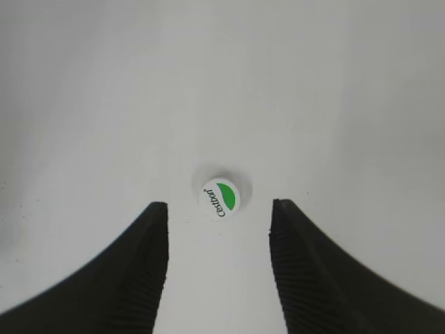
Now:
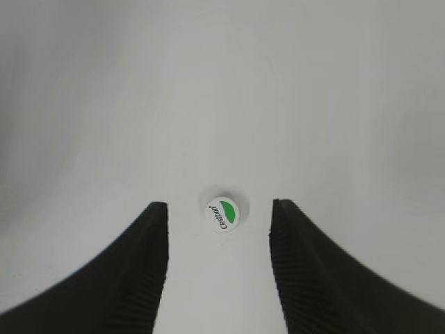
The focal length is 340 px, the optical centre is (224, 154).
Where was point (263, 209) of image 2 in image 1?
[268, 192]
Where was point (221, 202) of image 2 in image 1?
[218, 185]
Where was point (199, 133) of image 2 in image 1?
[190, 99]
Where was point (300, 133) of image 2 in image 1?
[315, 100]
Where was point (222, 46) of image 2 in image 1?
out of view
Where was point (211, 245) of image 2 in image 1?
[206, 234]
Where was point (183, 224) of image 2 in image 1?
[172, 210]
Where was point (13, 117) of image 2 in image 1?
out of view
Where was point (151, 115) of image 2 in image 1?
[130, 77]
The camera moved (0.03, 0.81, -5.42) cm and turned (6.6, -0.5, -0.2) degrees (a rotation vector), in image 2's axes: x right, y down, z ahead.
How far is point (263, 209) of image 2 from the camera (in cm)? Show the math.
Same point in image 1: (268, 192)
Lens distortion: small
Corrected for the turn = (268, 192) rotated by (-6.6, 0.5, 0.2) degrees = (272, 233)
Disparity in y = 233 - 209 = 24 px
Pixels from centre = 233 - 154 = 79 px
Depth = (focal length × move down - pixels from centre × move ahead) / disparity = (340 × 0.81 - 79 × (-5.42)) / 24 = (275.4 - (-428.18)) / 24 = 703.58 / 24 = 29.3 cm
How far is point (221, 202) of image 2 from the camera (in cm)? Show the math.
Same point in image 1: (218, 185)
Lens distortion: small
Corrected for the turn = (218, 185) rotated by (-6.6, 0.5, 0.2) degrees = (221, 225)
Disparity in y = 225 - 202 = 23 px
Pixels from centre = 225 - 154 = 71 px
Depth = (focal length × move down - pixels from centre × move ahead) / disparity = (340 × 0.81 - 71 × (-5.42)) / 23 = (275.4 - (-384.82)) / 23 = 660.22 / 23 = 28.7 cm
